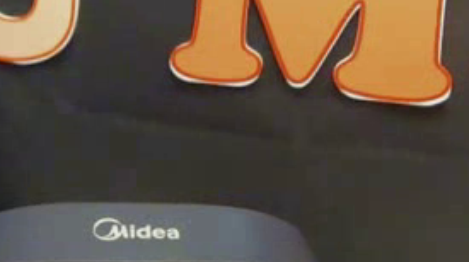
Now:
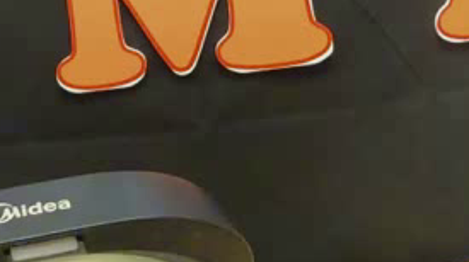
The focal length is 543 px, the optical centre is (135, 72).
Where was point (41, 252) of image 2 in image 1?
out of view
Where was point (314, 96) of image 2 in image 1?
[419, 136]
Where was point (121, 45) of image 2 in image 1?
[242, 44]
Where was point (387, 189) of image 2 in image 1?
[456, 241]
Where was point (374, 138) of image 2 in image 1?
[460, 189]
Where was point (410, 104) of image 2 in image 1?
out of view
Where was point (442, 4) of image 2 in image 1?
out of view
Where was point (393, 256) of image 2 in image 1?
out of view
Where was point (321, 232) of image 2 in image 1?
out of view
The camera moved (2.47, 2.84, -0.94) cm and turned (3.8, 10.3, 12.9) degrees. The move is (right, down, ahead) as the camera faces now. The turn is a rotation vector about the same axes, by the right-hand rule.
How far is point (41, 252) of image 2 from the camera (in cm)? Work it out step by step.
In image 1: out of view, so can't triangulate
Estimated depth ≈ 22.7 cm
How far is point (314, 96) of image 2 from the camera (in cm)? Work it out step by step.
In image 1: (419, 136)
Lens distortion: too large to triangulate
Estimated depth ≈ 67.6 cm
